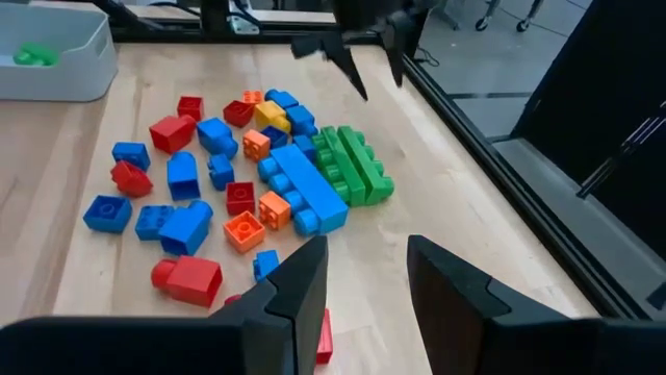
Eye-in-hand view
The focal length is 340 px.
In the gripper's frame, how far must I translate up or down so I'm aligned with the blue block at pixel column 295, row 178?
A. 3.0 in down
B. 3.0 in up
A

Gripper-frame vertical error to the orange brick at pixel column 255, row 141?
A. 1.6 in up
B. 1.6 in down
B

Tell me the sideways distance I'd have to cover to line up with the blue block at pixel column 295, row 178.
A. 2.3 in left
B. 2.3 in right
A

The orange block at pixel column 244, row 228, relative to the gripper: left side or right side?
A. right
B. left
B

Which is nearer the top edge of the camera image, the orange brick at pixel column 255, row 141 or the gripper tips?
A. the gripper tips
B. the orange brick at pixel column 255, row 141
B

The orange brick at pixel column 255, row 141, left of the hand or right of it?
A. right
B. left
B

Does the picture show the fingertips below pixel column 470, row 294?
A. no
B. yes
A

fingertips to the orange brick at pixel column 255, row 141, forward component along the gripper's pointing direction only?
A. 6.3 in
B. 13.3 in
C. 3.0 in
B

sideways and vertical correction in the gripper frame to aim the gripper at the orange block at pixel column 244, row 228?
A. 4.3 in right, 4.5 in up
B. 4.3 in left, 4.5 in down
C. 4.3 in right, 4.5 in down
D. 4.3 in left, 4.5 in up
B

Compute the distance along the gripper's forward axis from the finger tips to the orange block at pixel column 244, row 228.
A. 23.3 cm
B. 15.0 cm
A

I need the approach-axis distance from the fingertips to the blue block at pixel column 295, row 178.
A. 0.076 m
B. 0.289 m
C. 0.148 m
B

